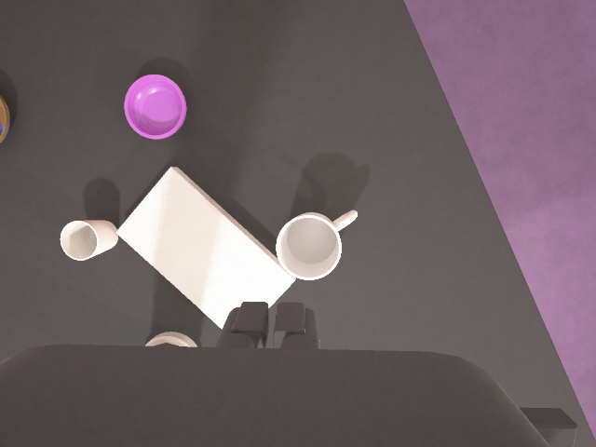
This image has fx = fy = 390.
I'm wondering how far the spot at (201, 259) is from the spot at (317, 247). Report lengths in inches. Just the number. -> 6.3
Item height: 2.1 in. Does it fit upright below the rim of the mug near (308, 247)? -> yes
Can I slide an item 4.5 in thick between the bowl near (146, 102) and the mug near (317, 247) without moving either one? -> yes
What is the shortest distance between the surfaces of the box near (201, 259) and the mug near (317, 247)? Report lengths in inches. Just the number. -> 0.6
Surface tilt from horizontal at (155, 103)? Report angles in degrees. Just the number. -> 0
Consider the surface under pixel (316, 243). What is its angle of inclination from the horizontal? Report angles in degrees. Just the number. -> 0
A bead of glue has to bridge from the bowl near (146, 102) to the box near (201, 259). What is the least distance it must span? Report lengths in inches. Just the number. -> 1.6
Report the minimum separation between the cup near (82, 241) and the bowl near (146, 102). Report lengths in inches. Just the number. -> 5.3
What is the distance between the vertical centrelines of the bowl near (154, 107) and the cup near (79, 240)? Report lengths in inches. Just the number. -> 7.9
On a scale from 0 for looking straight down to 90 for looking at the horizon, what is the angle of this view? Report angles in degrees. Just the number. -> 7
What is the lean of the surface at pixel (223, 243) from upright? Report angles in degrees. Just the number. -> 90
